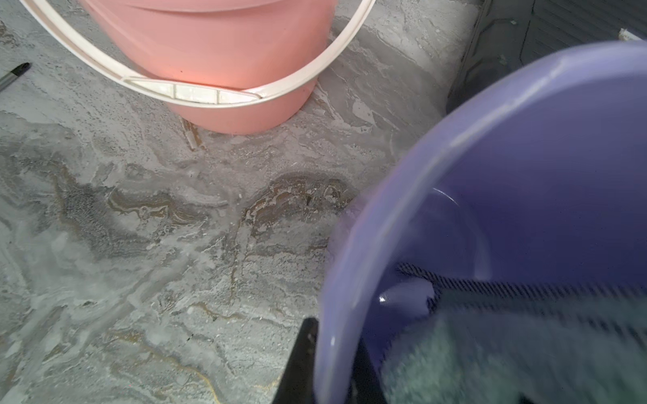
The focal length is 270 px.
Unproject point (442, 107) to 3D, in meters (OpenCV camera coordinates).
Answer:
(0.142, -0.106, 0.313)

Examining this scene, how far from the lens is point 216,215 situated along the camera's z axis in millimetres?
254

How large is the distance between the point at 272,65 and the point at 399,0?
0.27 m

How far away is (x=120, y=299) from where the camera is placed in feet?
0.76

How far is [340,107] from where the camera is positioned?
295mm

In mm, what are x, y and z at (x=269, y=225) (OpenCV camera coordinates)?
(-50, 19, 257)

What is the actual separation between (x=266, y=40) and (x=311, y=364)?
146mm

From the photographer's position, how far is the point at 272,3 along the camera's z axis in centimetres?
12.4

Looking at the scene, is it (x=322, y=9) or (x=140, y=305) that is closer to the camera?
(x=322, y=9)

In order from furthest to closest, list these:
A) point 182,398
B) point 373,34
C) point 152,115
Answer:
point 373,34 → point 152,115 → point 182,398

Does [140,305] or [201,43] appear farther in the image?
[140,305]

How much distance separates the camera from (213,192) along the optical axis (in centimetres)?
25.8

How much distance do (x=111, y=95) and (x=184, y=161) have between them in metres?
0.10

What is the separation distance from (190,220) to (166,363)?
0.346 feet

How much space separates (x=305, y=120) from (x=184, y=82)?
0.14 meters

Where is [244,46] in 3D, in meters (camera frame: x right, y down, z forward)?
(-0.043, -0.080, 0.145)

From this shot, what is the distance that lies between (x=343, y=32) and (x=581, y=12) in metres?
0.30

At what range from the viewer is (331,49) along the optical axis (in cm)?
17.0

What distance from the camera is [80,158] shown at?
9.89 inches

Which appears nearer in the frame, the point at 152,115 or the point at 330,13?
the point at 330,13

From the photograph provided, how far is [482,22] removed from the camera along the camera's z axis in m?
0.29

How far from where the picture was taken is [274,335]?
0.24 meters

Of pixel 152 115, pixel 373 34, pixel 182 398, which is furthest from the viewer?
pixel 373 34
